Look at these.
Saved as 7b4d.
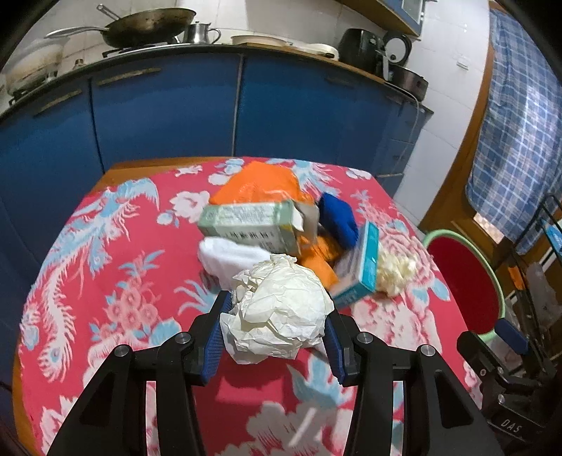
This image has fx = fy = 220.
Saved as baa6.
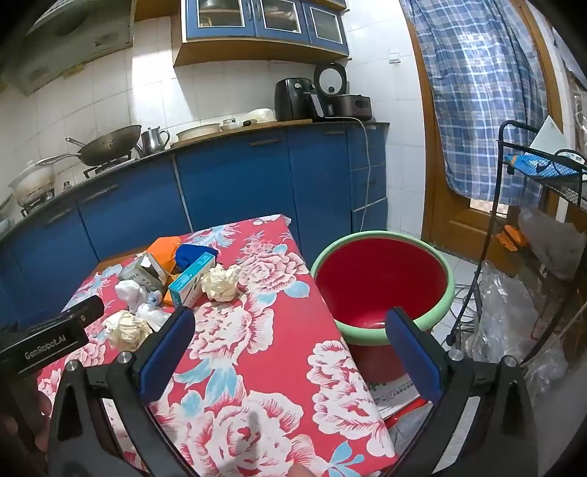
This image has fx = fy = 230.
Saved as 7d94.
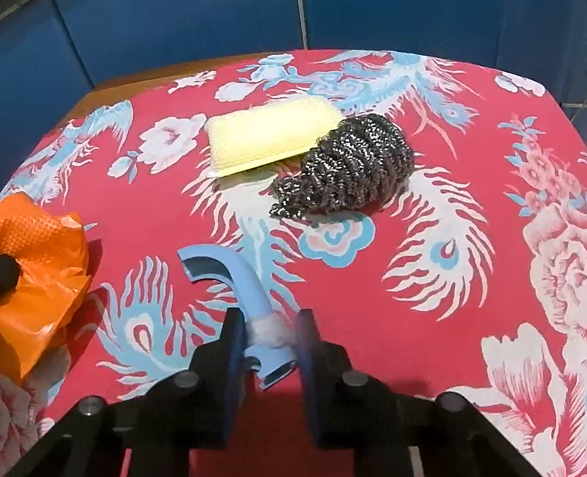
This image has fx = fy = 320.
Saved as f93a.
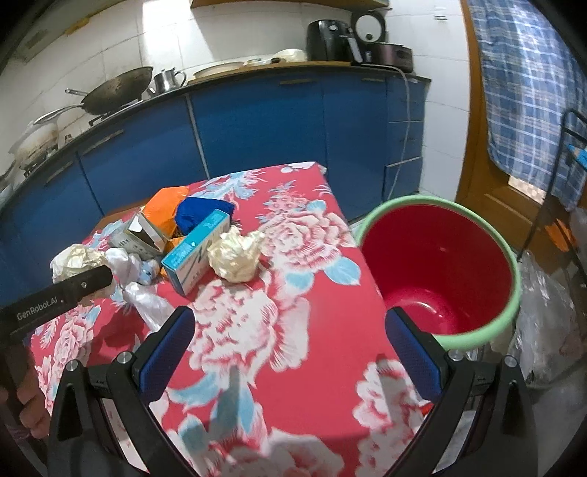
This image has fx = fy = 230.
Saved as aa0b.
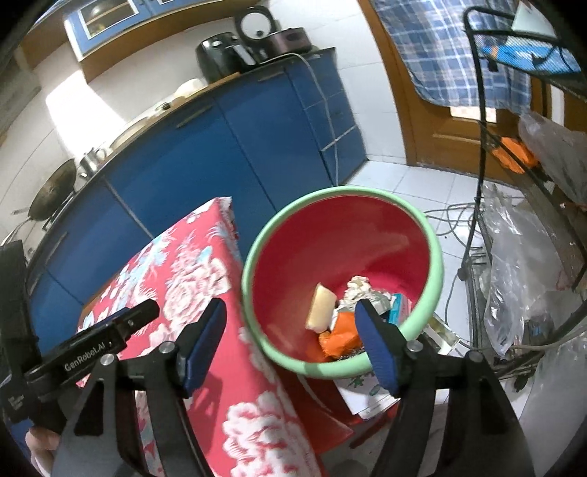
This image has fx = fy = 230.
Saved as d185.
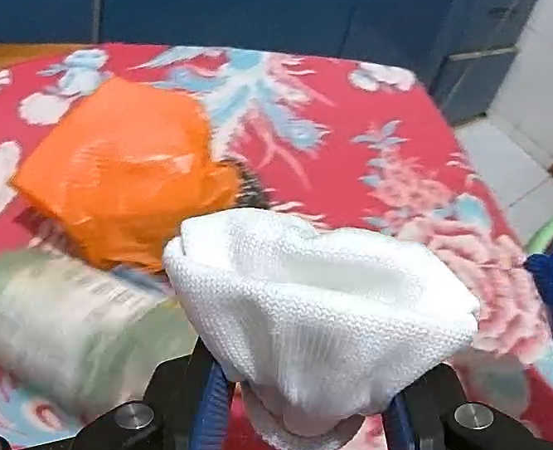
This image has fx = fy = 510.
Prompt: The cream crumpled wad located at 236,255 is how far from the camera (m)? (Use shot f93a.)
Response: 0.190 m or so.

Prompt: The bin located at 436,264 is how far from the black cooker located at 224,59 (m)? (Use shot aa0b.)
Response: It comes to 1.134 m.

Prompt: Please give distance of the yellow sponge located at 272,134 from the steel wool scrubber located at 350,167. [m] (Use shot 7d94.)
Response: roughly 0.062 m

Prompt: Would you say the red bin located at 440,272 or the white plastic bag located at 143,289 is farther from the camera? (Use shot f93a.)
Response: The red bin.

